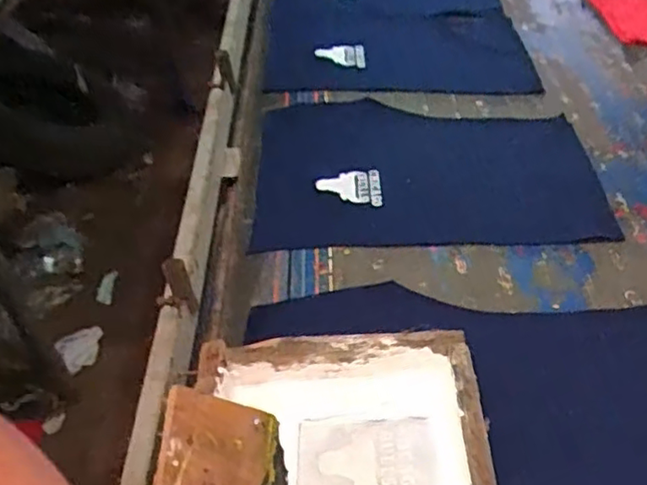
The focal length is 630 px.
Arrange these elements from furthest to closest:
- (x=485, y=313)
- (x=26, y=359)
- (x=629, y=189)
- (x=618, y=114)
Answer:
(x=26, y=359) → (x=618, y=114) → (x=629, y=189) → (x=485, y=313)

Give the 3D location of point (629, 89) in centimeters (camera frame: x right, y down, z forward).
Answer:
(53.8, -27.1, 107.2)

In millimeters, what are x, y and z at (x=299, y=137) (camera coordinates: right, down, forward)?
(-28, -149, 967)

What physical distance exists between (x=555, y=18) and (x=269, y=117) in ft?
2.213

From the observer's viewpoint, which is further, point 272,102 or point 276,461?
point 272,102

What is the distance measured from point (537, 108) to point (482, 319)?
18.69 inches

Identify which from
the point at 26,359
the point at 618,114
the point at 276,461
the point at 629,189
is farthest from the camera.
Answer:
the point at 26,359

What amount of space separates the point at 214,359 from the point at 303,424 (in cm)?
10.4

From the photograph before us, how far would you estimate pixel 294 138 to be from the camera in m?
0.958

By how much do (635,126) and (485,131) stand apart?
256mm

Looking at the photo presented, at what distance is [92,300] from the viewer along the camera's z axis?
2.064 m

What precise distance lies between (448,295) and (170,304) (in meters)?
0.302

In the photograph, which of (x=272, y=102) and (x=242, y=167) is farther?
(x=272, y=102)

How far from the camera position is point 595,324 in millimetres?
670

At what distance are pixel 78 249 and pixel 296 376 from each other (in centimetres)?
175.3

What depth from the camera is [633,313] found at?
2.216 feet

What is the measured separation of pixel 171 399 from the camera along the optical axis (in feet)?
1.767

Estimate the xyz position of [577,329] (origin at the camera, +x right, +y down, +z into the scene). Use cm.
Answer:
(28.6, 9.6, 66.7)

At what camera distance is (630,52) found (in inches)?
46.35

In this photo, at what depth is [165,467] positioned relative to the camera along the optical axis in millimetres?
488

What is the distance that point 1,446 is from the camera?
0.397 m

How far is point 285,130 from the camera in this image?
0.993 m
